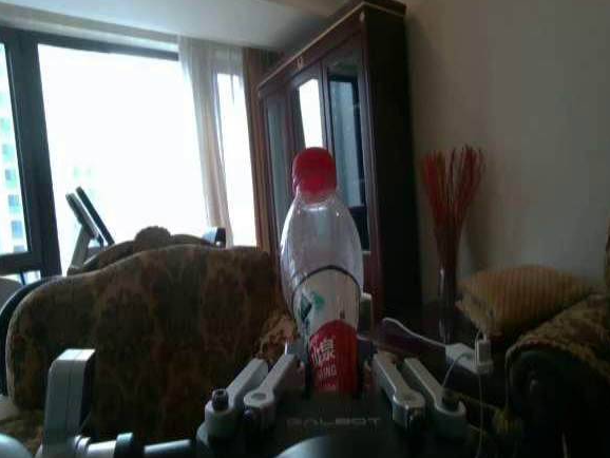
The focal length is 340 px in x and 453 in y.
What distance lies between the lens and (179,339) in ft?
4.228

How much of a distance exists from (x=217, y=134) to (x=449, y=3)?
2116mm

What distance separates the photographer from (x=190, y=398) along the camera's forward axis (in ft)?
4.161

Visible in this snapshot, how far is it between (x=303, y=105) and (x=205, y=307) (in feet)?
6.148

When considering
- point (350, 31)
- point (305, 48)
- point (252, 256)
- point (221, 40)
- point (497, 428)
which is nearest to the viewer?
point (497, 428)

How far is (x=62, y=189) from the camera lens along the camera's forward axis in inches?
112.11

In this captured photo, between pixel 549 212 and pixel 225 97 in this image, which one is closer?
pixel 549 212

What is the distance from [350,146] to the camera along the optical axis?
2.503m

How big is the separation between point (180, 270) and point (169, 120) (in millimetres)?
2304

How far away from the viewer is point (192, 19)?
2.843m

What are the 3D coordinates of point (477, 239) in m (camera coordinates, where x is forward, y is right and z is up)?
(2.159, 1.096, -0.047)

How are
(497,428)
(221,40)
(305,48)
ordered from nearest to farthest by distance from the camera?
(497,428)
(305,48)
(221,40)

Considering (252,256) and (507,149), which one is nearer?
(252,256)

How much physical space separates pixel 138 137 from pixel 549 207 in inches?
125.73

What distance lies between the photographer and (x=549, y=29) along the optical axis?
1.775 m

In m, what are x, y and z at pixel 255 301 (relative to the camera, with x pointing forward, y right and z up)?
(1.488, -0.212, -0.235)

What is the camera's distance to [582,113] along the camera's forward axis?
168.4cm

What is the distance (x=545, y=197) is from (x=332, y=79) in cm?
149.3

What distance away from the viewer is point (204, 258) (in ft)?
4.694

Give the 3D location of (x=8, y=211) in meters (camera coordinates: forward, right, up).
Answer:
(2.707, -2.347, 0.102)

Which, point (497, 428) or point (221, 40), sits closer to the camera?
point (497, 428)

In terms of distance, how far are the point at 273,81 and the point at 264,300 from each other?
211.1 centimetres

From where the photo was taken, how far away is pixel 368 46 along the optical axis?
2275mm
